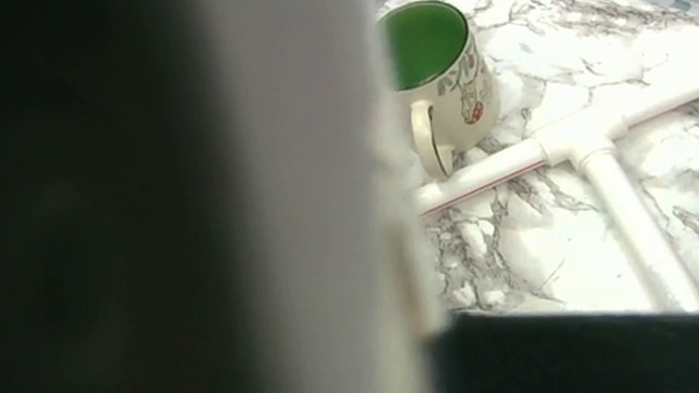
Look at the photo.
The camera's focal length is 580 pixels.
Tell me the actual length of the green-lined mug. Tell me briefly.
It comes to about 142 millimetres.

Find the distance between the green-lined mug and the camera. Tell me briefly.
It's about 474 millimetres away.

